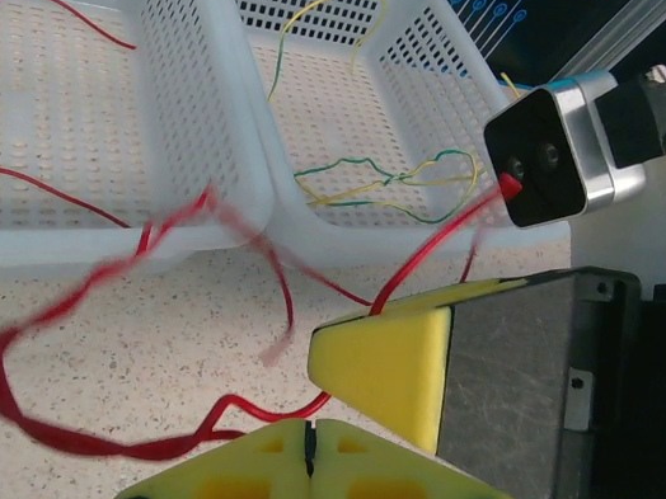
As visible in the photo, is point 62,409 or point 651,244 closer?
point 651,244

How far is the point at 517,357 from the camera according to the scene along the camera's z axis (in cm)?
12.1

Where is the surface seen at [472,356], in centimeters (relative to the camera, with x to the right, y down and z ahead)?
(3.3, 2.5, 11.9)

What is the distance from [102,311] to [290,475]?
0.920 ft

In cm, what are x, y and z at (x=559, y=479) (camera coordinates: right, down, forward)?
(5.7, 5.8, 12.6)

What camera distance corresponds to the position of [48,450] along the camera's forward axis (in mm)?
258

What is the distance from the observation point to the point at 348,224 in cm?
43.8

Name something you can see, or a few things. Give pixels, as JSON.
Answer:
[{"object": "red cable", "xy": [81, 442]}]

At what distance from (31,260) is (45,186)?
5.47 inches

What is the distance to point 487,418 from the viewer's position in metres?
0.118

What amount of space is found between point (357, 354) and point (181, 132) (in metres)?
0.283

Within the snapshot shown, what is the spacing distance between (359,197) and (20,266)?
1.004 ft

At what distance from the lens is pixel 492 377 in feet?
0.391

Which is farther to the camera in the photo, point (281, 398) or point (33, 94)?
point (33, 94)

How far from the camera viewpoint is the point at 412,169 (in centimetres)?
52.1

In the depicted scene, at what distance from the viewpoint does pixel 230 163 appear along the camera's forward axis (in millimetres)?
303

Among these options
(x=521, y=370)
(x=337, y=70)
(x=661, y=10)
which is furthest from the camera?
(x=661, y=10)

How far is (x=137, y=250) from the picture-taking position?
0.231 m
